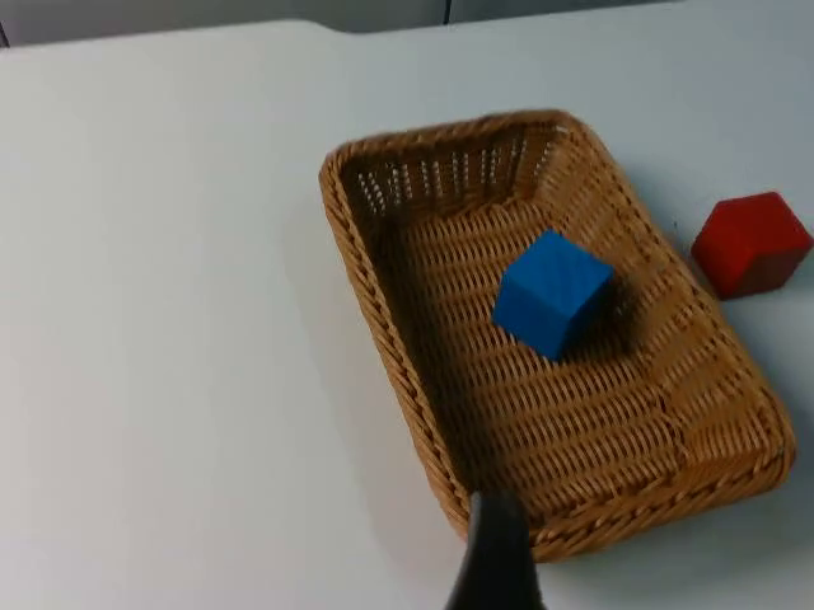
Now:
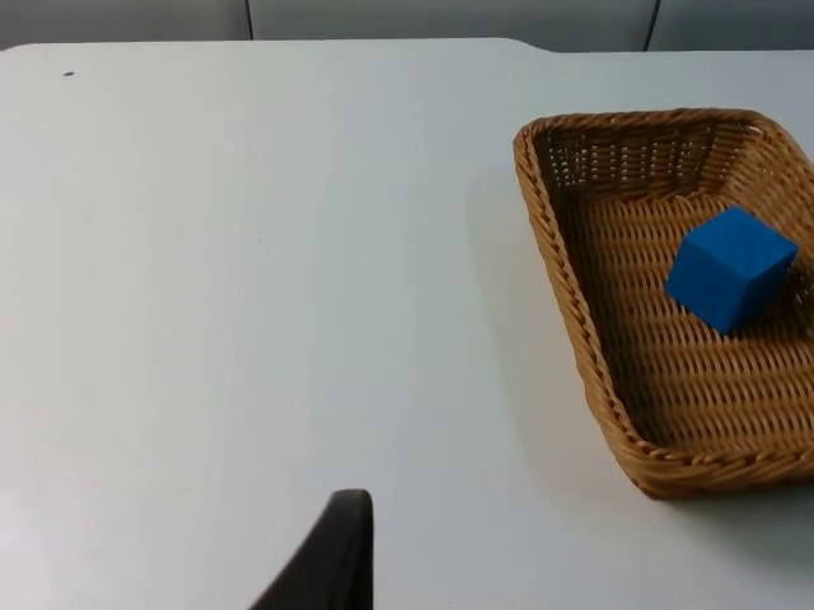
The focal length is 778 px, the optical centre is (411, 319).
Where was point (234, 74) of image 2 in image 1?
out of view
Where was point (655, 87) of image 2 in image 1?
[460, 70]
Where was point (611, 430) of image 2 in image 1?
[454, 518]
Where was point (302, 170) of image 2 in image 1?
[83, 219]
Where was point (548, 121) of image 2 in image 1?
[353, 146]
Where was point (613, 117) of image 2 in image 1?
[420, 134]
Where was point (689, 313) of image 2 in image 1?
[519, 341]
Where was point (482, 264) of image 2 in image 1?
[304, 311]
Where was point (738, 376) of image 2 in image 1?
[569, 405]
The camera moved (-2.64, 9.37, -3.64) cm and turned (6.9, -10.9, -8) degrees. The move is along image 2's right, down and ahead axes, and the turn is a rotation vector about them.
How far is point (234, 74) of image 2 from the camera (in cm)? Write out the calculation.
Same point in image 1: out of view, so can't triangulate
Depth ≈ 71.0 cm
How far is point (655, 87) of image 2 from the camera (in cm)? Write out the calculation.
Same point in image 1: (460, 70)
Lens distortion: small
With the camera's turn undone = (460, 70) rotated by (-6.9, 10.9, 8) degrees = (636, 183)
Disparity in y = 183 - 87 = 96 px
Pixels from centre = 183 - 319 = -136 px
Depth = (focal length × move down - pixels from centre × move ahead) / disparity = (778 × 9.37 - (-136) × (-3.64)) / 96 = (7289.86 - 495.04) / 96 = 6794.82 / 96 = 70.8 cm
